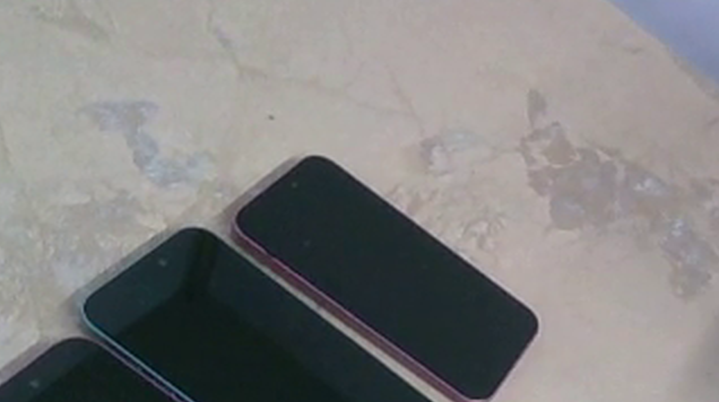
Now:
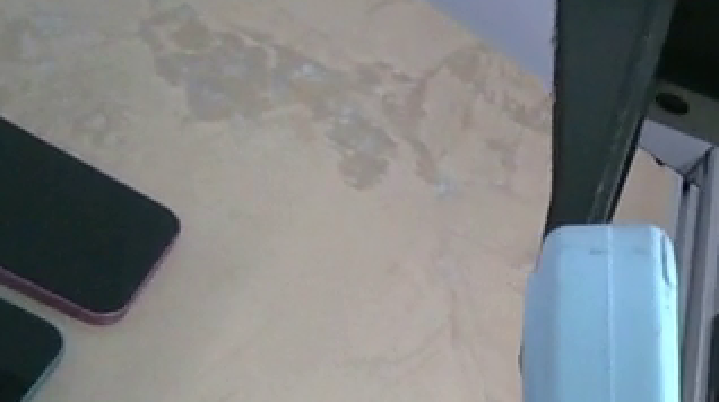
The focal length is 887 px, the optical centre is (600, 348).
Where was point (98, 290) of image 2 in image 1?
[473, 379]
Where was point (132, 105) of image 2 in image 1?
[508, 213]
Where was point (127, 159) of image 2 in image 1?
[501, 262]
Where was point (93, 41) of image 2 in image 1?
[484, 156]
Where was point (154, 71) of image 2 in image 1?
[528, 183]
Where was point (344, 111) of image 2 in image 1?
[677, 224]
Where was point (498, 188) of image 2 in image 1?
out of view
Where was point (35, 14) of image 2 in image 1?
[444, 132]
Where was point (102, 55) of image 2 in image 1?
[490, 168]
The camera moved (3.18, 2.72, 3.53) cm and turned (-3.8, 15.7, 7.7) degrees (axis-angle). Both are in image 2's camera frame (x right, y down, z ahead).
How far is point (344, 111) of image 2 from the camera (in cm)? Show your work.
Match in image 1: (677, 224)
Lens distortion: small
With the camera's turn undone = (677, 224) rotated by (3.8, -15.7, -7.7) degrees = (410, 168)
Disparity in x = 410 - 344 = 66 px
Pixels from centre = 410 - 600 = -190 px
Depth = (focal length * move right - pixels from centre * move ahead) / disparity = (887 * 3.18 - (-190) * 3.53) / 66 = (2820.66 - (-670.7)) / 66 = 3491.36 / 66 = 52.9 cm
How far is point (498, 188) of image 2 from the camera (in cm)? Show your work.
Match in image 1: out of view, so can't triangulate
Estimated depth: about 56.4 cm
